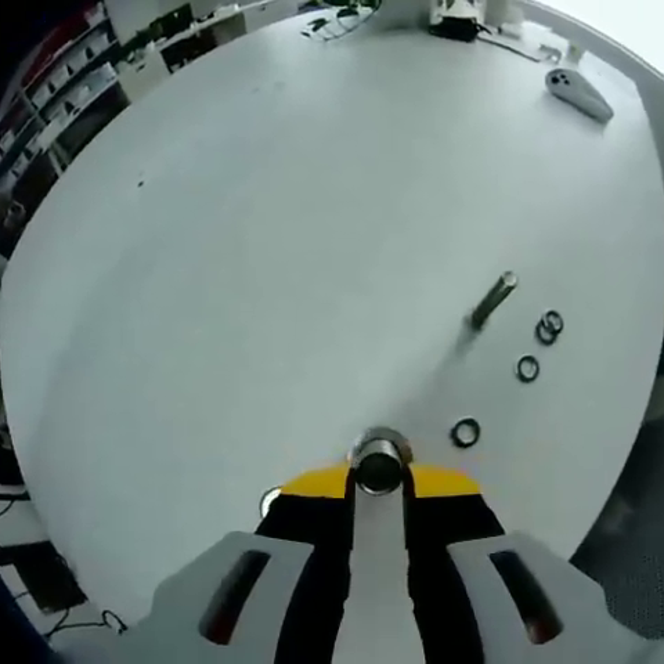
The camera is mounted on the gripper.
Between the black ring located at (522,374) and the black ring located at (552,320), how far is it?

~2.0 inches.

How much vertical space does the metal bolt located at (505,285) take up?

~2.4 inches.

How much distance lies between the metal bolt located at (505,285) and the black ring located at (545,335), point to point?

~3.2 inches.

